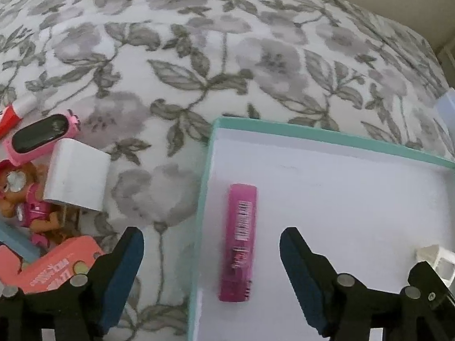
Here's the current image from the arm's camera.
Someone named the side of the pink tube that the white charger block located at (77, 181) is on and got it wrong. Which side did they name, left or right?
=> right
Going from the bottom of the image toward the top, which do you get to later: the pink tube or the white charger block located at (77, 181)?
=> the white charger block
To retreat from the coral-coloured case located at (57, 265), should a gripper at the image's centre head left or right in the picture?
=> right
A robot computes the horizontal offset from the pink tube to the white charger block located at (77, 181) in image pixels, with x increasing rightward. Is that offset positive or negative?
=> negative
